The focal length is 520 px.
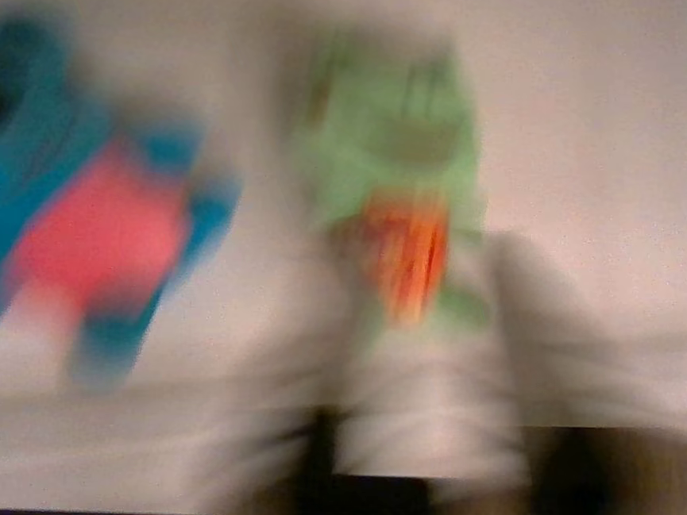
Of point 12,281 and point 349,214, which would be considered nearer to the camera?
point 12,281

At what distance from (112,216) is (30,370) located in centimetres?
11.3

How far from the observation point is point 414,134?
0.29 metres

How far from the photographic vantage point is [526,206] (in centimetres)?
39.5

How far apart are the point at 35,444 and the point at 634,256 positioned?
45.4 cm

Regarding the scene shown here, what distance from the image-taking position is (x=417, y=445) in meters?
0.36

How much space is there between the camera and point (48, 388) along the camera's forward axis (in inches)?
11.56

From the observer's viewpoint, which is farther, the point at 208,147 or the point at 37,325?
the point at 208,147

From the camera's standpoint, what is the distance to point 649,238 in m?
0.43

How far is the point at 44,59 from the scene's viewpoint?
0.870ft

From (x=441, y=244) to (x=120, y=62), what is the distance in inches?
8.54

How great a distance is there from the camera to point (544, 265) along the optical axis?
0.40 m

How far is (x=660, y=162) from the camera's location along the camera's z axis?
1.464 feet

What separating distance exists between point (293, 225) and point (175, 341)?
101mm

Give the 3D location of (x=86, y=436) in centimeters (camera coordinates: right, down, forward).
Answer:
(-14.6, 10.3, 30.3)

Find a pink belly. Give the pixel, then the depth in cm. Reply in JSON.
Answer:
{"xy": [68, 228], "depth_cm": 23.9}

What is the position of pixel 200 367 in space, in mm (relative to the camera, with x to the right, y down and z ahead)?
(-85, 66, 316)

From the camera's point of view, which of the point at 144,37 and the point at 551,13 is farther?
the point at 551,13
